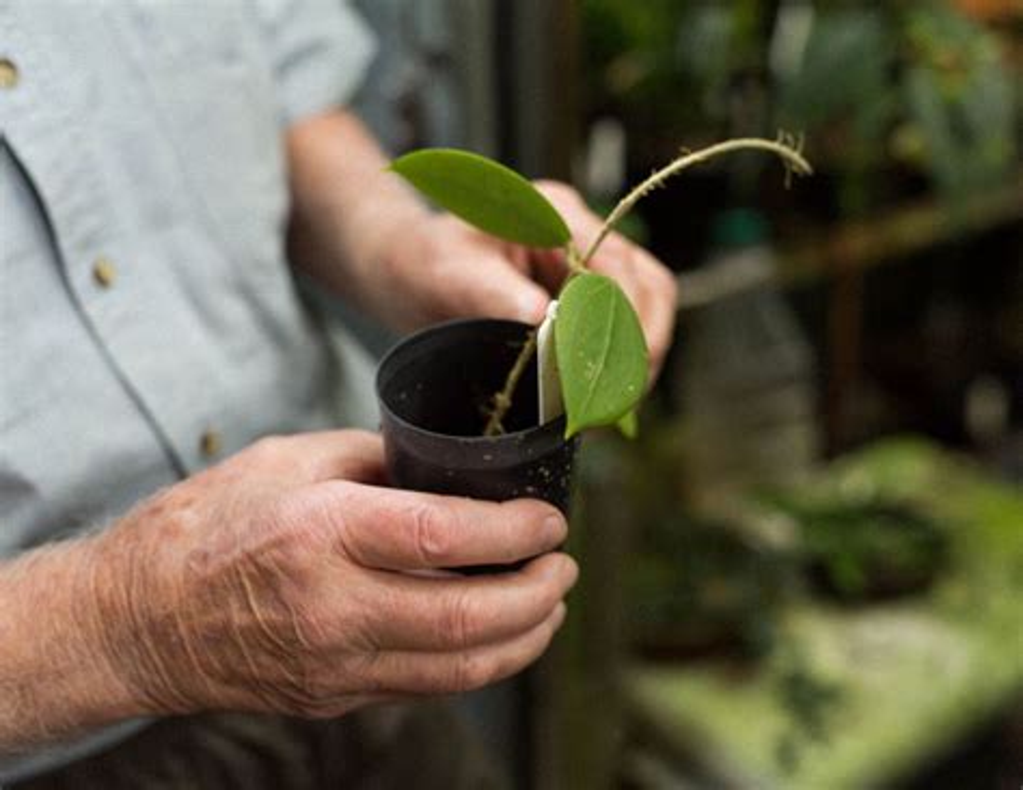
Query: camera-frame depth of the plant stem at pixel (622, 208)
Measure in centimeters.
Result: 53.5
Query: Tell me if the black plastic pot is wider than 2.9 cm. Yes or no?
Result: Yes
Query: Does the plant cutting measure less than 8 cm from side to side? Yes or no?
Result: No
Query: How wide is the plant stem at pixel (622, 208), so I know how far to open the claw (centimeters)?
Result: 0.3
